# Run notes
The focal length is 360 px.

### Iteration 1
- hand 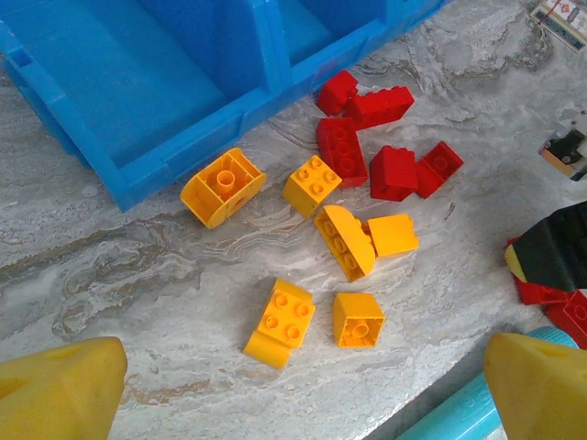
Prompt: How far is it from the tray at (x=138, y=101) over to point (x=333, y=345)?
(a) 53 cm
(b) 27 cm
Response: (b) 27 cm

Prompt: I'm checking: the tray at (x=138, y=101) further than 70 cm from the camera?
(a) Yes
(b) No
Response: (b) No

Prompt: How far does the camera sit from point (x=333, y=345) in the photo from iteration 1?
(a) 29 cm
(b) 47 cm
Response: (a) 29 cm


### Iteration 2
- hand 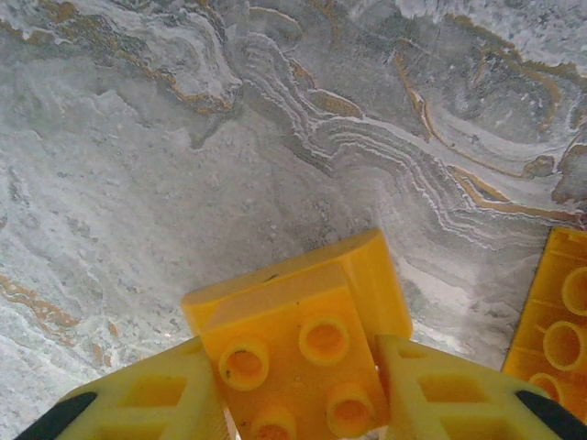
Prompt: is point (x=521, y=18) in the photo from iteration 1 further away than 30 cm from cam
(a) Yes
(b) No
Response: (a) Yes


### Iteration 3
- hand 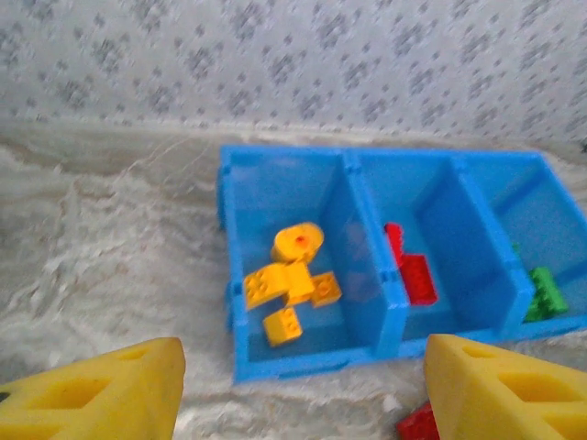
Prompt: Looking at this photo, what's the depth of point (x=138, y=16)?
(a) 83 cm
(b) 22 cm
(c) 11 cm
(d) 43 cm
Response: (d) 43 cm

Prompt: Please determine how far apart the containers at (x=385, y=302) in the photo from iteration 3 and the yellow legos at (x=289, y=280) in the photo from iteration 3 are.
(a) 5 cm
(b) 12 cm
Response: (b) 12 cm

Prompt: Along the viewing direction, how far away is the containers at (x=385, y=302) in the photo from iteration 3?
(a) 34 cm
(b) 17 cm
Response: (a) 34 cm

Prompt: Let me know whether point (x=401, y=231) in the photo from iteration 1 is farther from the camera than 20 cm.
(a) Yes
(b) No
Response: (a) Yes

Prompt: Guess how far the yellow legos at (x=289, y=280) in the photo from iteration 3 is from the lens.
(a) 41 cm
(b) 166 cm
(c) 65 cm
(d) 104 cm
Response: (a) 41 cm

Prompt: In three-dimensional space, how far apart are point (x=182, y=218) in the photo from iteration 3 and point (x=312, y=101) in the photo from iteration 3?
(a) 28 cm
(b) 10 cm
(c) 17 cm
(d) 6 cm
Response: (a) 28 cm

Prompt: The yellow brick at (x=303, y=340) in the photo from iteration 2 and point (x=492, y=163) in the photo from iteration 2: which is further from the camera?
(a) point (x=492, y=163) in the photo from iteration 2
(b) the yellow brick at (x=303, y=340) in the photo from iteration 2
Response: (a) point (x=492, y=163) in the photo from iteration 2

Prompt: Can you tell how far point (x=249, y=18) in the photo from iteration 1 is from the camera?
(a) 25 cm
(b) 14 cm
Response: (a) 25 cm

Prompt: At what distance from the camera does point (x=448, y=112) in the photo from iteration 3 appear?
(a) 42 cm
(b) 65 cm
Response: (b) 65 cm

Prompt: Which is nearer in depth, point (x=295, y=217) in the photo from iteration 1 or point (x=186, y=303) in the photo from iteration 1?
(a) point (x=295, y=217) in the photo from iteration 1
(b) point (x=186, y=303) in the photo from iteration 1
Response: (b) point (x=186, y=303) in the photo from iteration 1

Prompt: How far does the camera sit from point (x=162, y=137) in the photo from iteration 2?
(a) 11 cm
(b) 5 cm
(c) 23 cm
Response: (a) 11 cm

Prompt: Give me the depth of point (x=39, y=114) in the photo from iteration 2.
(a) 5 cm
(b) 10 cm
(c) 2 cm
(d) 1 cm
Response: (b) 10 cm

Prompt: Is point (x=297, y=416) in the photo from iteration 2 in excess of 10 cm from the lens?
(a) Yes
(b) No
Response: (b) No

